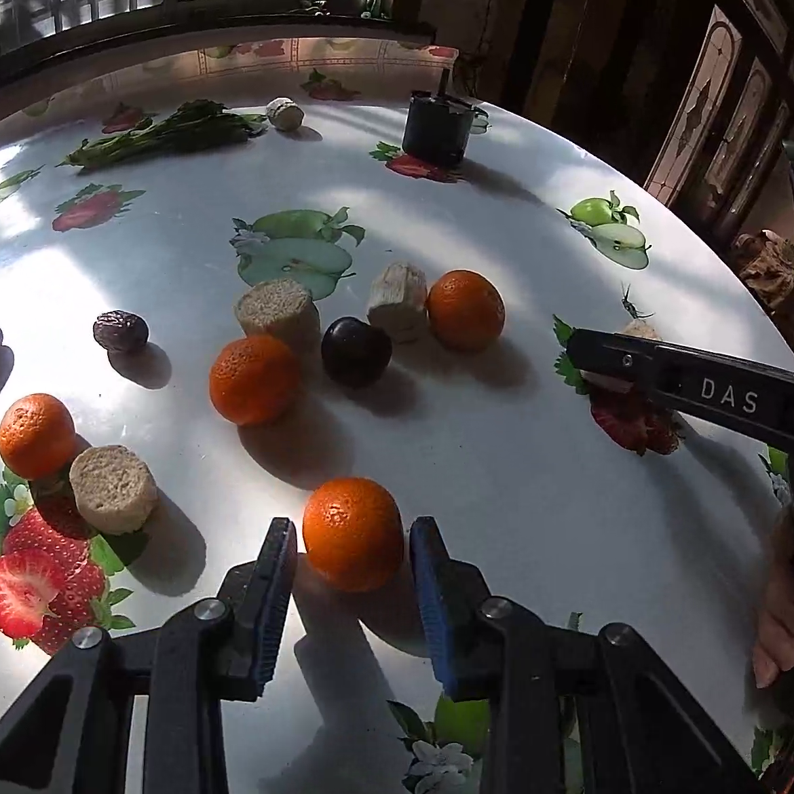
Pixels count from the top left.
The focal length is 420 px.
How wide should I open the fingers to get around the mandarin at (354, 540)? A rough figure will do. 1 in
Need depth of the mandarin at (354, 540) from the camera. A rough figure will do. 4 in
